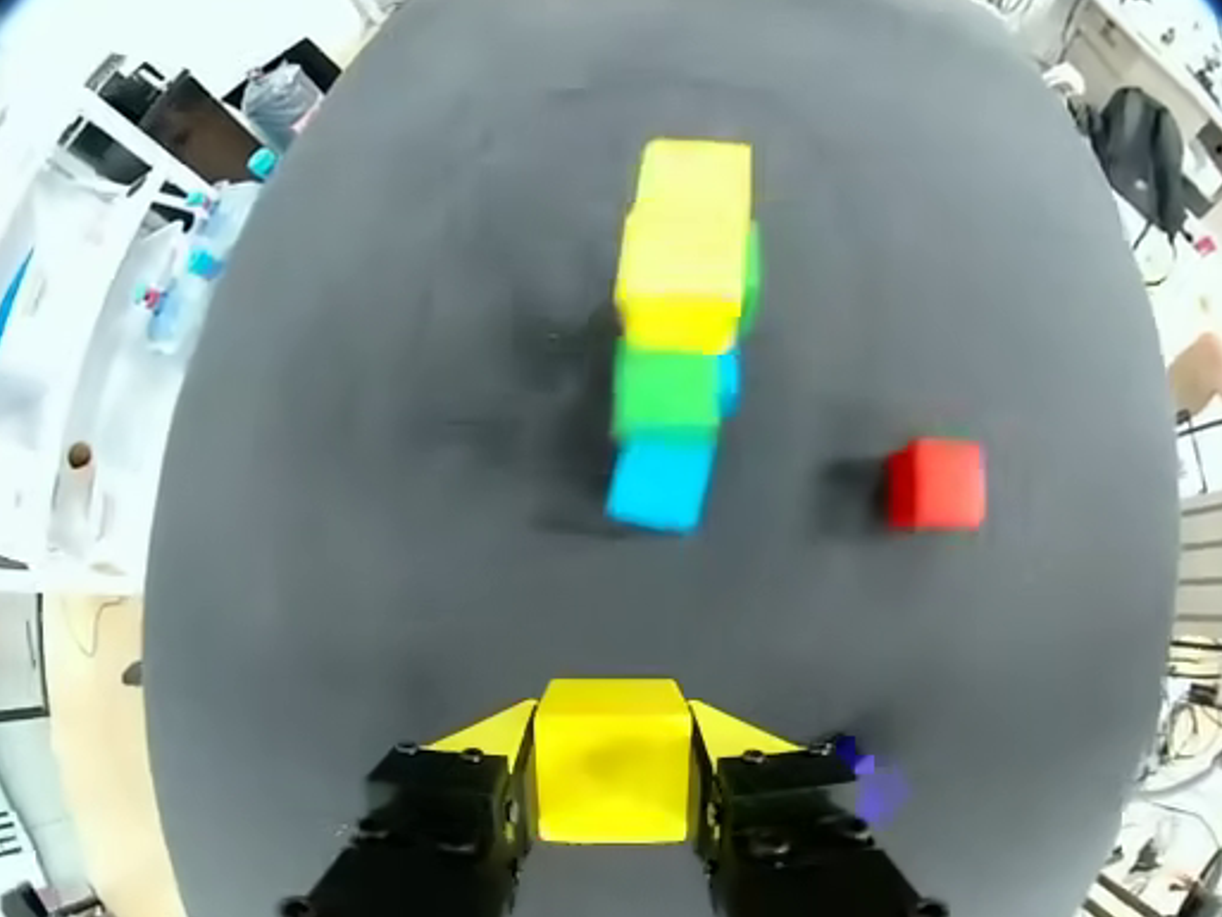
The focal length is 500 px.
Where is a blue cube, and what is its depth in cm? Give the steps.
Location: (661, 482)
Edges: (616, 471), (707, 489)
Apparent size = sqrt((707 - 616)**2 + (489 - 471)**2) = 93 px
True size ~ 3.2 cm
Distance = focal length * true size / apparent size = 500 * 3.2 / 93 = 17.2 cm
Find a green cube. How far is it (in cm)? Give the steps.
Location: (665, 389)
Edges: (615, 389), (718, 389)
Apparent size = 718 - 615 = 103 px
True size ~ 3.0 cm
Distance = focal length * true size / apparent size = 500 * 3.0 / 103 = 14.6 cm
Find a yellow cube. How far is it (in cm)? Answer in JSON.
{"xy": [613, 734], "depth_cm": 9.1}
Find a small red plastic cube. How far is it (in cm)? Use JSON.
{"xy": [934, 477], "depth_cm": 15.7}
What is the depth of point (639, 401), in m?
0.144
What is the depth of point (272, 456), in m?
0.232
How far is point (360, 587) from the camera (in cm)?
21.5
